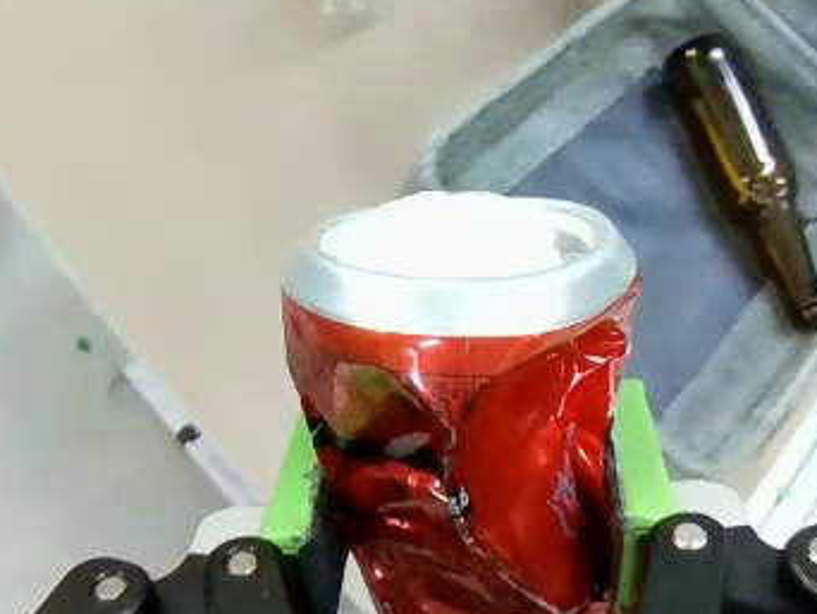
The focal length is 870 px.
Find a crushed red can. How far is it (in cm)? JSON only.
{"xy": [457, 321], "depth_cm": 10.5}
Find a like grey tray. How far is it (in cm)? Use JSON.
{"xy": [717, 354], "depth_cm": 47.5}
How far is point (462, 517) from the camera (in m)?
0.108
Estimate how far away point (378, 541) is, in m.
0.119
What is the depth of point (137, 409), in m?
1.351
